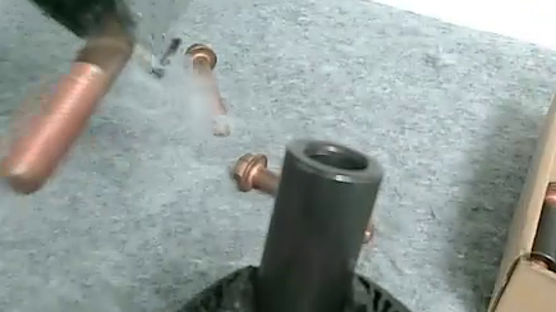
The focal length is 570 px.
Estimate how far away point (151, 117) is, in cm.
31.9
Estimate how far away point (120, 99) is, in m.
0.328
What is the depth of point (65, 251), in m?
0.242
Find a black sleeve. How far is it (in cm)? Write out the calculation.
Pixel: (316, 230)
Endpoints: (268, 231), (359, 251)
Apparent size = √((359 - 268)² + (251 - 231)²) = 93 px
Actual size ≈ 1.8 cm
Depth = focal length · actual size / apparent size = 570 · 1.8 / 93 = 11.0 cm
